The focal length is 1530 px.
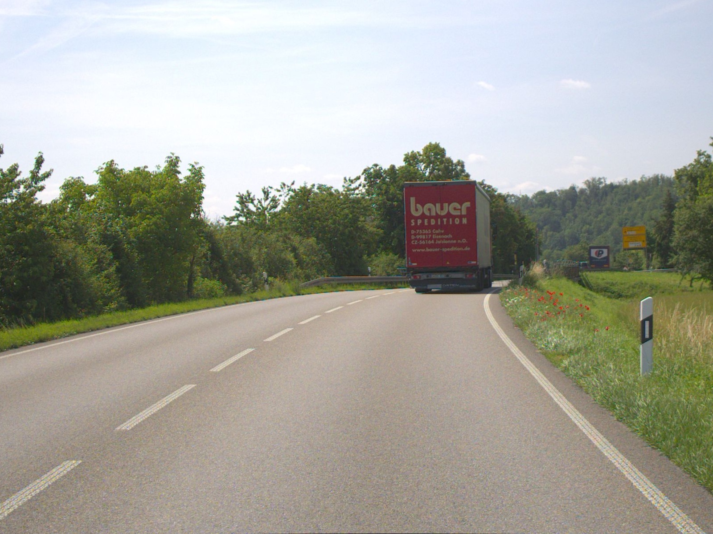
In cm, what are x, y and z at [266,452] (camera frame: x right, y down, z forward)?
(-65, 134, 1110)

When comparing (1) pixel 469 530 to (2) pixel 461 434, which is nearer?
(1) pixel 469 530

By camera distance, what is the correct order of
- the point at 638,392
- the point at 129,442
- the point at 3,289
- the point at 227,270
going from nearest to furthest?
1. the point at 129,442
2. the point at 638,392
3. the point at 3,289
4. the point at 227,270

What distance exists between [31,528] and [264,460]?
2.88 meters

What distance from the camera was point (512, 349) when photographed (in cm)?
2218

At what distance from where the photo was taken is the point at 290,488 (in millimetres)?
9499

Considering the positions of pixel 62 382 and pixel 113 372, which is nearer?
pixel 62 382

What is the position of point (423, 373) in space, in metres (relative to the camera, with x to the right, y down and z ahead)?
(0.79, 1.26, 18.12)

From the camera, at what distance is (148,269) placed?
161 ft

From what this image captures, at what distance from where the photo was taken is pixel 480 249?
174 ft

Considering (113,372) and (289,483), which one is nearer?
(289,483)

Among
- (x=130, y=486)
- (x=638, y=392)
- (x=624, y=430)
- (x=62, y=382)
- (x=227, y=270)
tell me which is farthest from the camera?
(x=227, y=270)

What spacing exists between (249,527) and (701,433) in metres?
4.21

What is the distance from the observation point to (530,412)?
14.1 m

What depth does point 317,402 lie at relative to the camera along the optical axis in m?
14.8

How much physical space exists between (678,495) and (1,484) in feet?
13.9

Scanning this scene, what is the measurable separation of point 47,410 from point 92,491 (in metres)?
5.15

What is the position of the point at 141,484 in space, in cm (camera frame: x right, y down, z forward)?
(-135, 136, 962)

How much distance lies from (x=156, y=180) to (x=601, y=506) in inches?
1829

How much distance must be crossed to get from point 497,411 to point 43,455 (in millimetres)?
4543

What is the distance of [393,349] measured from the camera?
869 inches

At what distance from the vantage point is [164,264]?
52076 millimetres

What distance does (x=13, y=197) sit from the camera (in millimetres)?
38598
